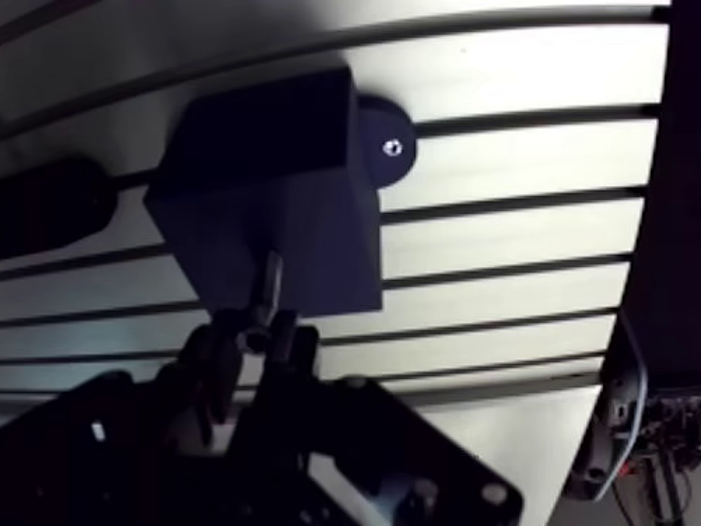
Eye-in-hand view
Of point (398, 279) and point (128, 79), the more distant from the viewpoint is point (398, 279).
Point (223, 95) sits 22.4 cm from the camera.
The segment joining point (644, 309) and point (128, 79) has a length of 197.2 cm.
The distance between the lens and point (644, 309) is 177.1 cm.
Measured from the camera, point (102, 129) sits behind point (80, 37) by 3.7 cm.
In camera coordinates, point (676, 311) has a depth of 177.8 cm.
